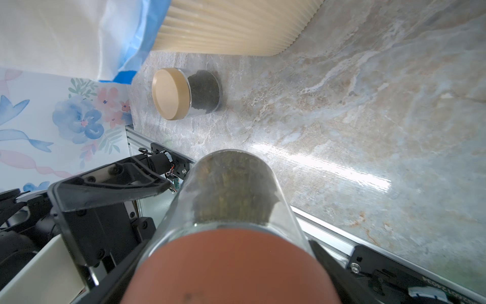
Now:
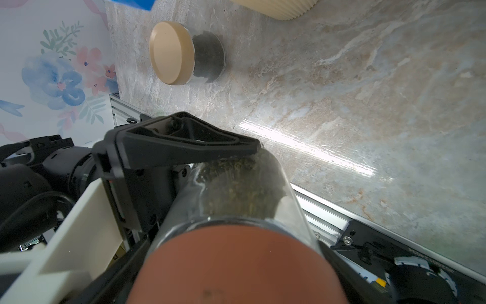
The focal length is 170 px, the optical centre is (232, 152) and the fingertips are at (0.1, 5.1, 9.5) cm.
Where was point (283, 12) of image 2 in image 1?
[267, 50]
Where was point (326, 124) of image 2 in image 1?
[319, 147]
